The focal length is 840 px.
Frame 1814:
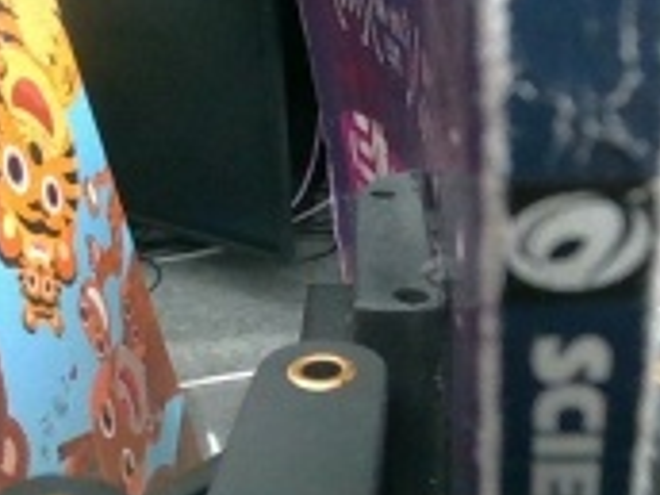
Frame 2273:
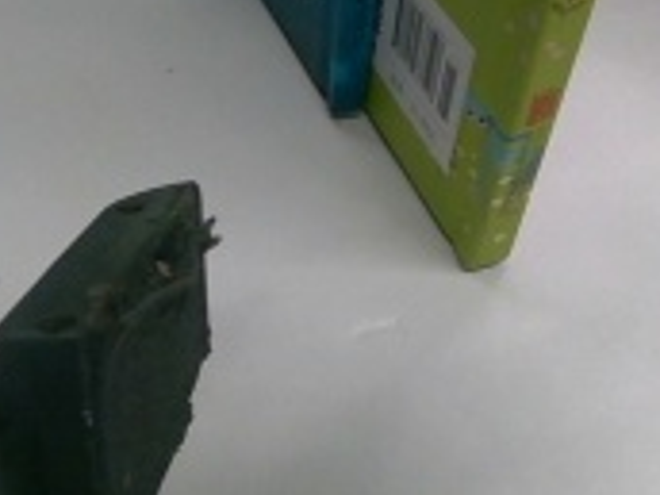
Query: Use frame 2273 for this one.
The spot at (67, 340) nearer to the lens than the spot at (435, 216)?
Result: yep
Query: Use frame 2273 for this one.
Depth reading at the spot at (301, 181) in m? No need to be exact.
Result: Estimated at 0.2m.
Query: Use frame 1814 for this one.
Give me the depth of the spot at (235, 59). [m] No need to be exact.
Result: The depth is 1.5m.
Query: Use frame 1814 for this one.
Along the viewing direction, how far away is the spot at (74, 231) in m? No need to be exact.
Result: 0.2m from the camera.
